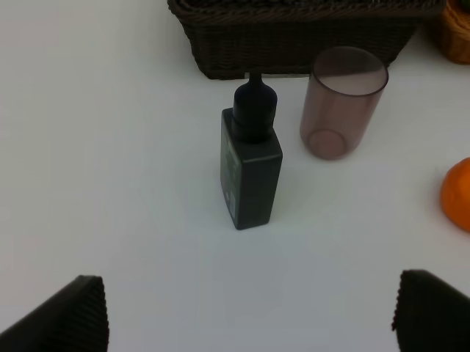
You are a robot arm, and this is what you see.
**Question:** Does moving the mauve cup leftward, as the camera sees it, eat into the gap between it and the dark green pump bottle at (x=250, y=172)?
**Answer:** yes

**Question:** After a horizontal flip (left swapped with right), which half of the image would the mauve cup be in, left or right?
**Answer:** left

